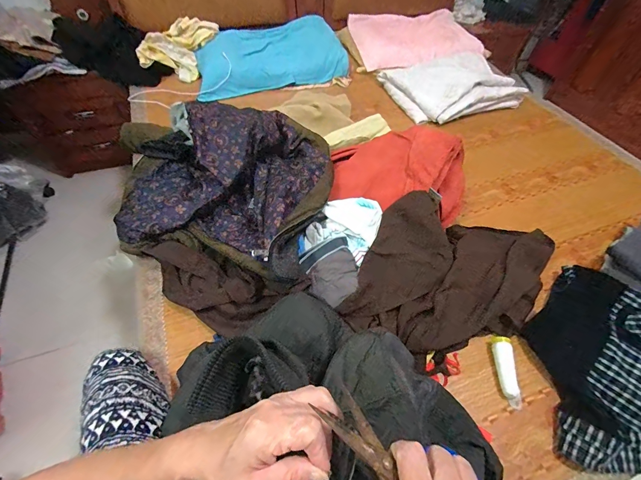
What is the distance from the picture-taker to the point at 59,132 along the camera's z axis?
4.502ft

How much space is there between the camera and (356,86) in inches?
56.10

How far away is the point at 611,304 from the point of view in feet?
2.31

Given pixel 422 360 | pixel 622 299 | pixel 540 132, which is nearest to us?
pixel 422 360

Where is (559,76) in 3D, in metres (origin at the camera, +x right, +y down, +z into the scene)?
(1.609, -1.098, 2.057)

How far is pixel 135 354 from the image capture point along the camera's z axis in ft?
1.96

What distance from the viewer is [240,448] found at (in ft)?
0.77

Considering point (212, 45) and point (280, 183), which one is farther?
point (212, 45)

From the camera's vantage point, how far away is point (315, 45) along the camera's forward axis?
1.42 m

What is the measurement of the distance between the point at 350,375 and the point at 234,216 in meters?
0.53

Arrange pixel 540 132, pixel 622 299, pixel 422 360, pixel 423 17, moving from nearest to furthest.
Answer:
pixel 422 360 < pixel 622 299 < pixel 540 132 < pixel 423 17

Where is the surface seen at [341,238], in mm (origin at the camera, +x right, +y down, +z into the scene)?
(50, -4, 739)

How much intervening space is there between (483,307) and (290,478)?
59.8 cm

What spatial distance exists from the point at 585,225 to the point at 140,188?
1334mm

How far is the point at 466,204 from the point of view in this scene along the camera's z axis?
981 mm

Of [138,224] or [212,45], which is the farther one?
[212,45]

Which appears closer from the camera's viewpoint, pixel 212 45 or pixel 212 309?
pixel 212 309

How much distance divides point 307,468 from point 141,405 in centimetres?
42.0

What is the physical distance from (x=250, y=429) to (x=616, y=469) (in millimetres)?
750

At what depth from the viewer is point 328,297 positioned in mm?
673

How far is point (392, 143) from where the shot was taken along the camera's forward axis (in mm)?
883

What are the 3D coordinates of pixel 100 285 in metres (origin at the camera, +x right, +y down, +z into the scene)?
(-0.916, 0.190, 1.276)

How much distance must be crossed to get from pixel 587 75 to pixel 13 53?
2924 millimetres
